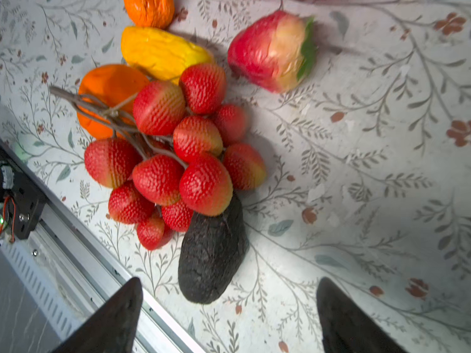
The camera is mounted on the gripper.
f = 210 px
the avocado at (214, 246) offset from the gripper tips along pointing direction (mm): 51
the avocado at (214, 246) left-right offset from the jaws (mm; count right as positive): -10
